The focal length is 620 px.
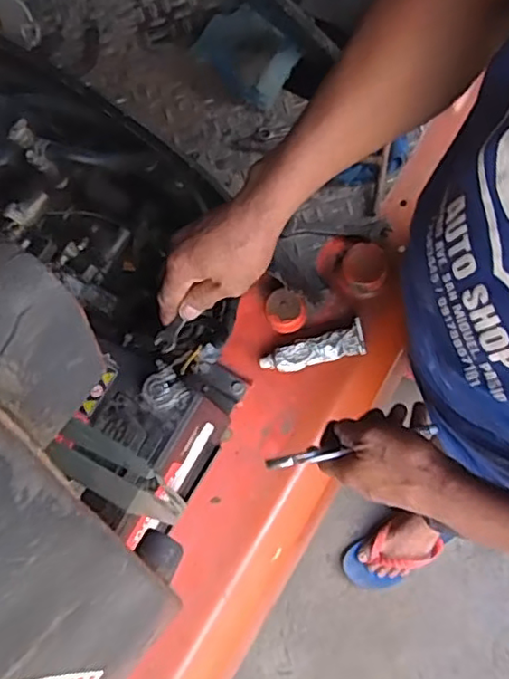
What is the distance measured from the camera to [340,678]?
3.941 ft

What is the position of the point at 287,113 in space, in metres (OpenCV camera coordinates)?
(0.045, -0.305, 0.819)

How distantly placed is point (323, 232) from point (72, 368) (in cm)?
37.0

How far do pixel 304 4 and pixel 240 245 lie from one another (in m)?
0.505

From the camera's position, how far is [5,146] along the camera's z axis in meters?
0.728

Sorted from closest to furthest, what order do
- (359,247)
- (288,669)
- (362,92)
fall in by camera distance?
1. (362,92)
2. (359,247)
3. (288,669)

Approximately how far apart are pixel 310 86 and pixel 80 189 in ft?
1.141

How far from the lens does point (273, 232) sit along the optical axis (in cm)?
49.5

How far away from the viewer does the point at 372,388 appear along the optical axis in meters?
0.768

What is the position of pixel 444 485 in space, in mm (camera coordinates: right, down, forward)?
(136, 104, 439)

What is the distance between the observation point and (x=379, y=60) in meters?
0.407

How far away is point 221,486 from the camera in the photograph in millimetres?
748

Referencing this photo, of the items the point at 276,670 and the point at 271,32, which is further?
the point at 276,670

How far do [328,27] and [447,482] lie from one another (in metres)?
0.646

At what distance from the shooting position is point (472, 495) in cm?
42.7

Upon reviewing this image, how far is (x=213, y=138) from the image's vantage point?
2.751 feet

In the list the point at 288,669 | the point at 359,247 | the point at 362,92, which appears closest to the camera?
the point at 362,92

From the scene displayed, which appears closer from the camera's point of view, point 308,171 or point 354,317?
point 308,171

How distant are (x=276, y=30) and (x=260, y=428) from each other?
501mm

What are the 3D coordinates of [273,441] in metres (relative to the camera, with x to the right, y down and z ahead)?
(0.023, 0.123, 0.754)

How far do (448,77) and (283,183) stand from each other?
0.140 metres

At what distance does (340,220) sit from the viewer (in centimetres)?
79.0

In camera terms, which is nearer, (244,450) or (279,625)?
(244,450)
